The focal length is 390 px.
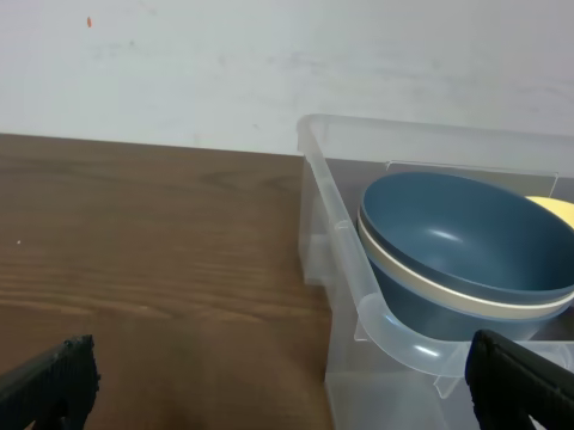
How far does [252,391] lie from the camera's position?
266 millimetres

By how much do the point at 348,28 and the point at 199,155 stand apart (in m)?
0.277

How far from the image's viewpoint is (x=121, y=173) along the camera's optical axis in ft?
1.658

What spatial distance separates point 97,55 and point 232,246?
349 mm

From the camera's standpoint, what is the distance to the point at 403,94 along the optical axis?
584mm

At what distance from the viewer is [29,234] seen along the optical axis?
378mm

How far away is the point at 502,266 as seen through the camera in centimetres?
33.2

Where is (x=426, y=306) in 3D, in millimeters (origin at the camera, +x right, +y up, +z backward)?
(92, -60, -259)

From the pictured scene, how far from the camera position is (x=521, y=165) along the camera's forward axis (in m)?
0.412

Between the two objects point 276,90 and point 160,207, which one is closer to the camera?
point 160,207

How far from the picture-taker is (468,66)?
22.38 inches

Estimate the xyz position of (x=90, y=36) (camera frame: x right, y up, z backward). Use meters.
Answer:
(-0.266, 0.242, -0.513)

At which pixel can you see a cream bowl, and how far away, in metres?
(449, 294), 0.248 metres

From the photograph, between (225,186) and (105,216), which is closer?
(105,216)

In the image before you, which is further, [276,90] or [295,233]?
[276,90]

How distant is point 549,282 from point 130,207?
40.9 cm

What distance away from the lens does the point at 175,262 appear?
371mm
